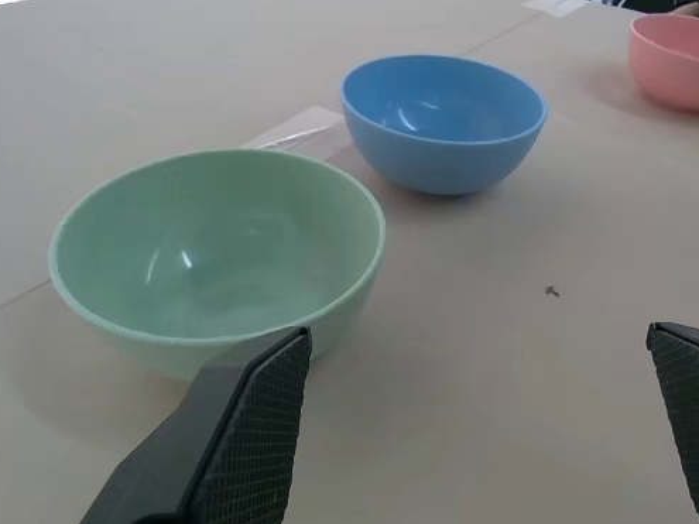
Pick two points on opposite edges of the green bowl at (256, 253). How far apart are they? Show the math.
Real span ≈ 12.1 cm
Opposite edges: (58, 291), (384, 230)
Apparent span = √((384 - 58)² + (291 - 230)²) = 332 px
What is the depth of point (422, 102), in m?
0.412
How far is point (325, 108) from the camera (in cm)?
44.7
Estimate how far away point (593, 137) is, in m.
0.449
